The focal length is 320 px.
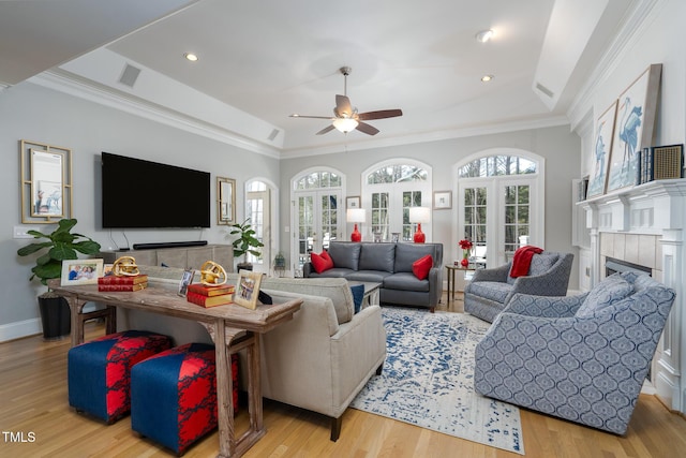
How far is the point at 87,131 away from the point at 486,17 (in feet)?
15.7

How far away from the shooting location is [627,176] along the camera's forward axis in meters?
2.71

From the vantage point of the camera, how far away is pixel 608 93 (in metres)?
3.44

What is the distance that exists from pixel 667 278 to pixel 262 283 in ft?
8.96

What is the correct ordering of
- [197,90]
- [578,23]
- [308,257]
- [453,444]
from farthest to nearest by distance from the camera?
[308,257] > [197,90] > [578,23] > [453,444]

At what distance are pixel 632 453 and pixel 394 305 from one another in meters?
3.28

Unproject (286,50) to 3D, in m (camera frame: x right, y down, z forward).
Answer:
(-0.65, -2.06, 3.75)

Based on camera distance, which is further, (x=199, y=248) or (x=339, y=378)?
(x=199, y=248)

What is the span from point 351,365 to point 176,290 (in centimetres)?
131

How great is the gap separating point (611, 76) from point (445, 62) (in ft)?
5.64

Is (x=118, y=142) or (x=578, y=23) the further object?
(x=118, y=142)

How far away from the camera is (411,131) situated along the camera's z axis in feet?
19.7

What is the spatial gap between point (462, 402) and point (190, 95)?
5.21 m

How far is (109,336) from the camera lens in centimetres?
229

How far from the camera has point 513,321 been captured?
7.14 feet

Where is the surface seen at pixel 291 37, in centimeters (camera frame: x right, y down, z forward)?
(-56, -205, 346)

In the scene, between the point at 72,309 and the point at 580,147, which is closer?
the point at 72,309

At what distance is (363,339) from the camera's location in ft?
7.19

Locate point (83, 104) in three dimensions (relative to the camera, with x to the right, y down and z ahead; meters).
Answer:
(-3.25, -1.56, 4.05)

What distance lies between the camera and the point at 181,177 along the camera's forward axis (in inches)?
204

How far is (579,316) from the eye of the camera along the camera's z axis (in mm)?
2086

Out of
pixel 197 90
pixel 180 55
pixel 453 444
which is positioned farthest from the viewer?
pixel 197 90

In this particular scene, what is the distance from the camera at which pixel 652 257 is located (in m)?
2.44
